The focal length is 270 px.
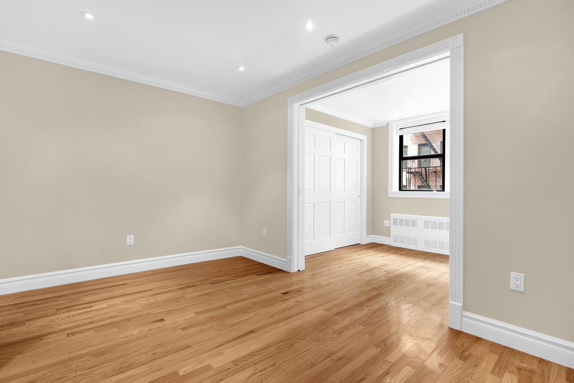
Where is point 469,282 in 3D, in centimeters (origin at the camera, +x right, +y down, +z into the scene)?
(141, 70, 208)

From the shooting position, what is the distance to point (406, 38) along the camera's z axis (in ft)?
8.14

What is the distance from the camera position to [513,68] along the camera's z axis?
74.9 inches

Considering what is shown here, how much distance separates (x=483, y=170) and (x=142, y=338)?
282 centimetres

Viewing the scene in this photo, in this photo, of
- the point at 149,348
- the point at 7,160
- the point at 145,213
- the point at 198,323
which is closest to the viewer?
the point at 149,348

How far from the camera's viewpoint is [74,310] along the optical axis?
2.42 meters

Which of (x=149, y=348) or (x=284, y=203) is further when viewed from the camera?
(x=284, y=203)

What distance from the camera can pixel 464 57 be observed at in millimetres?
2125

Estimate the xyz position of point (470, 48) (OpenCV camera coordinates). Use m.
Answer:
(1.43, -1.12, 2.10)

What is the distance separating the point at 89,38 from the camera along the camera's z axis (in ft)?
8.91

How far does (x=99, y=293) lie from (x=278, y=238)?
85.7 inches

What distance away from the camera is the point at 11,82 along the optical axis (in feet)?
9.30

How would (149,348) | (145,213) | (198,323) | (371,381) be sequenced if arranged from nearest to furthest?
(371,381) → (149,348) → (198,323) → (145,213)

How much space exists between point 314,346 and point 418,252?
12.2ft

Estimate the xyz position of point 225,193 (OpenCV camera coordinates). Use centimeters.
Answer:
(-101, 3, 443)

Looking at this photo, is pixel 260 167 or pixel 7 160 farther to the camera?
pixel 260 167

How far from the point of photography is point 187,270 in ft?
12.0

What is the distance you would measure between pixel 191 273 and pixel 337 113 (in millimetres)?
3717

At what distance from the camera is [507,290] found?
1.91 m

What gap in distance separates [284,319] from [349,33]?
2684mm

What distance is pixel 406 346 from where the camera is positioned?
188cm

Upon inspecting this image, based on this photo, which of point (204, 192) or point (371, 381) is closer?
point (371, 381)

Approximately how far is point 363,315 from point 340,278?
3.39 ft
